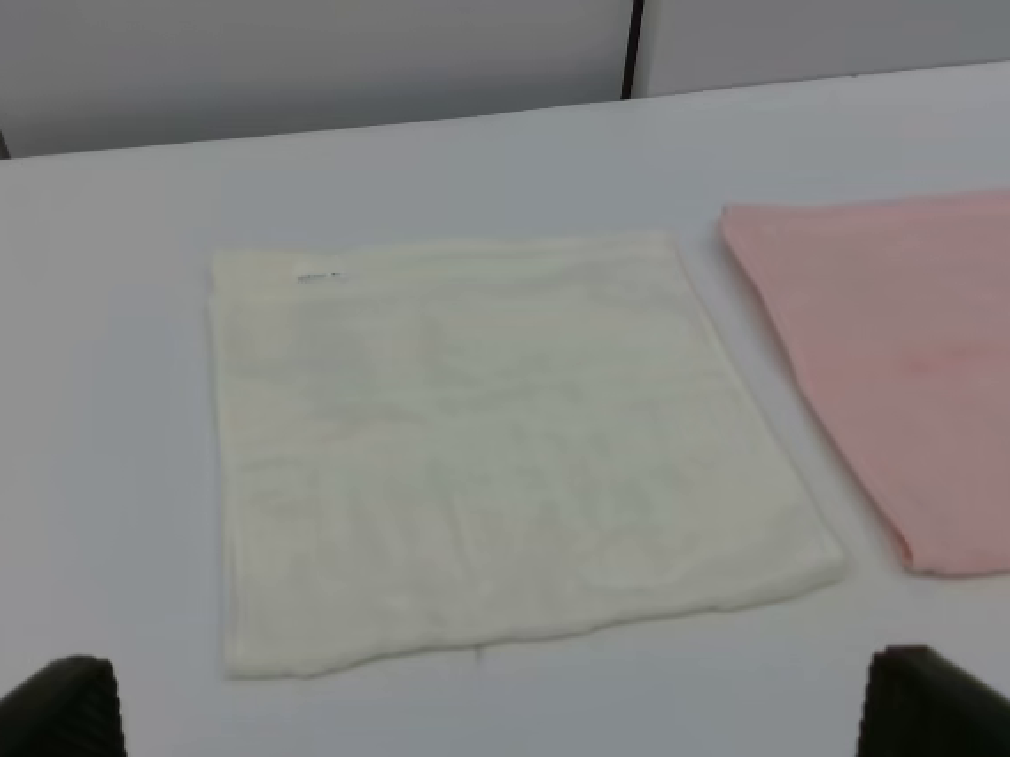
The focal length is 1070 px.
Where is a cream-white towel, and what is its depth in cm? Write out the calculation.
Pixel: (502, 452)
Opposite edges: (221, 466), (775, 440)
Apparent size = sqrt((775 - 221)^2 + (466 - 440)^2) = 555 px
Actual size: about 25.1 cm
Distance = focal length * actual size / apparent size = 1070 * 25.1 / 555 = 48.4 cm
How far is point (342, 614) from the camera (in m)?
0.423
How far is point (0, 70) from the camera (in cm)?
62.8
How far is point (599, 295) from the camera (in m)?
0.563
